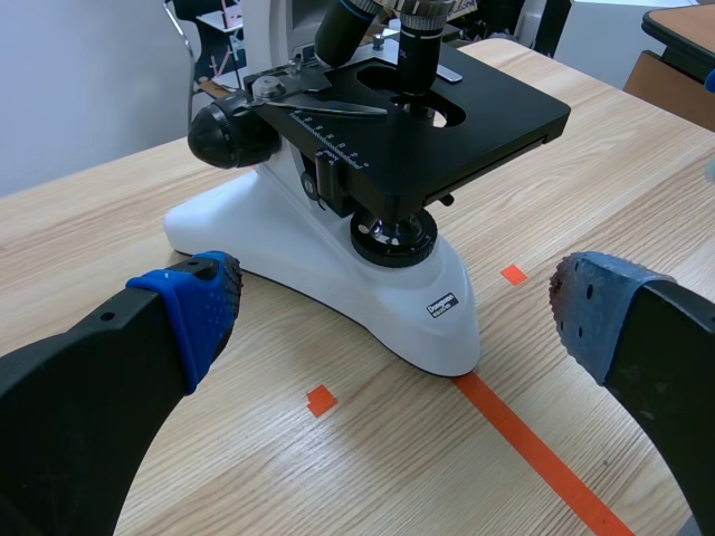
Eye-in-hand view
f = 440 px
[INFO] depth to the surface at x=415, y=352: 31.7 cm
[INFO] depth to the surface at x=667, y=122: 59.3 cm
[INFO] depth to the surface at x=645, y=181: 50.5 cm
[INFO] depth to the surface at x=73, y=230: 43.2 cm
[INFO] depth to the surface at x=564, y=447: 30.4 cm
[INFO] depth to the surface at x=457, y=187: 21.9 cm
